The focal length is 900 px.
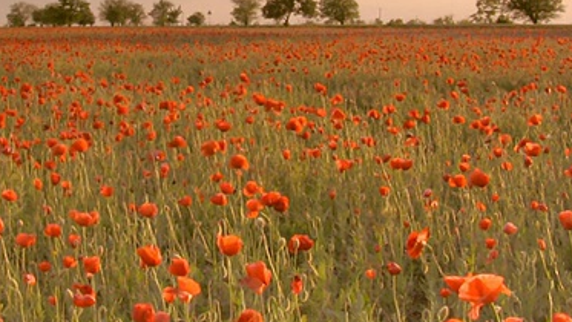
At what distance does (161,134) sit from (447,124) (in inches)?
92.6

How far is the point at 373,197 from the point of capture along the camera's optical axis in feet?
17.1

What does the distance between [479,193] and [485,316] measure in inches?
57.5

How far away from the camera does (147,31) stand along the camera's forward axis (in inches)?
1399

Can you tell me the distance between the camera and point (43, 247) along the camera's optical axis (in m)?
4.75

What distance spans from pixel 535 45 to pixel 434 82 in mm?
6619

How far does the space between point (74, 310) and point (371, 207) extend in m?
2.40

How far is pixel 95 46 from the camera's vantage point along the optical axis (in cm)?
1989

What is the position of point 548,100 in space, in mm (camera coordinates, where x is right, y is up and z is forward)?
(2538, 590, 8878)

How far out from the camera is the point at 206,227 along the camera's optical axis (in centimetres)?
488

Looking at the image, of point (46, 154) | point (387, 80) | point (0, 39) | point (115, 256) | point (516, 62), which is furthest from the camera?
point (0, 39)

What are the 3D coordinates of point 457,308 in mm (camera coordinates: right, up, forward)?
(685, -590, 3685)

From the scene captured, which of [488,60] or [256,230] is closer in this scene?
[256,230]

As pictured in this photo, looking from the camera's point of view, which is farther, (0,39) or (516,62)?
(0,39)

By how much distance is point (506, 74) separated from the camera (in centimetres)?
1197

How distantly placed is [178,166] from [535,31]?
3055 cm

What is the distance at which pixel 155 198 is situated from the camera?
530 cm

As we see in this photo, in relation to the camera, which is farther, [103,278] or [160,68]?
[160,68]

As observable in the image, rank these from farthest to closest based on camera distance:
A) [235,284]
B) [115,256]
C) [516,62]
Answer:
1. [516,62]
2. [115,256]
3. [235,284]

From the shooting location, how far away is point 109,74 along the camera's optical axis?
13.4m

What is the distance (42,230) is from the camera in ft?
15.9

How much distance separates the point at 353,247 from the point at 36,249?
65.5 inches

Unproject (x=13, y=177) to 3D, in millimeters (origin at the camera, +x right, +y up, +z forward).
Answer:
(-1694, -101, 5542)
